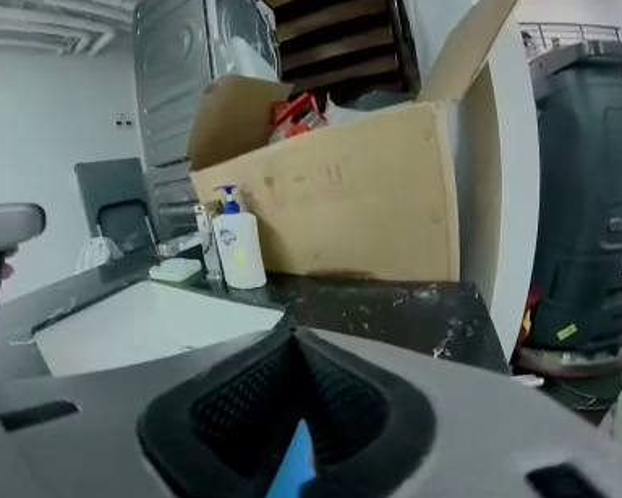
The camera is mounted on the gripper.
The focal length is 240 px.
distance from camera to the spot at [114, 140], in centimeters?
It's 179.2 centimeters away.

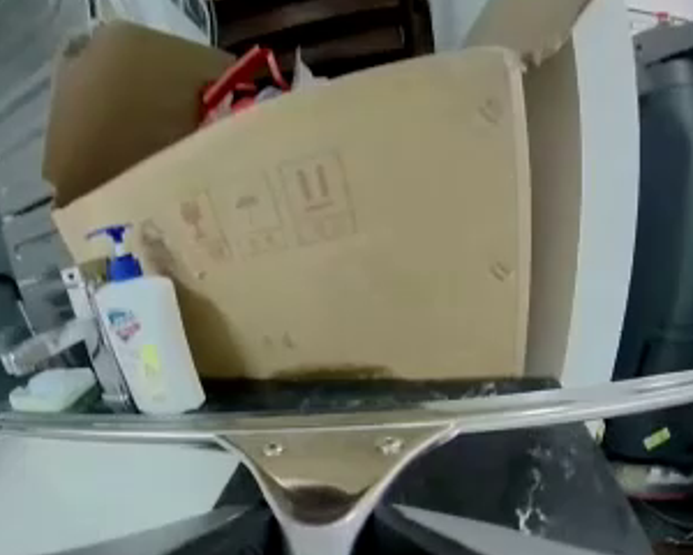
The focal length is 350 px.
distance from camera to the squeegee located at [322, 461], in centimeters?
It's 10.1 centimeters away.

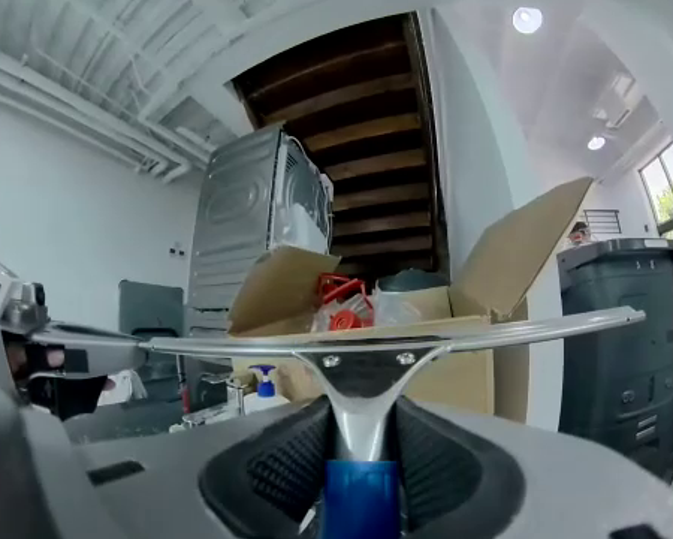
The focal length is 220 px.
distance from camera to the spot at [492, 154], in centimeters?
It's 56.8 centimeters away.

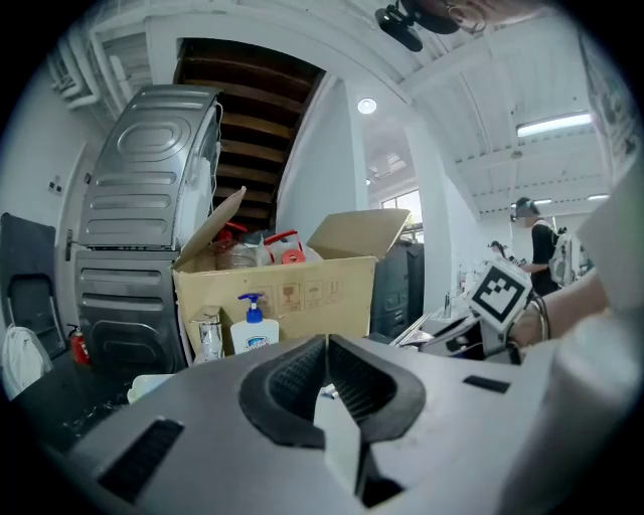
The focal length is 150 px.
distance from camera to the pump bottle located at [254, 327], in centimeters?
It's 24.9 centimeters away.

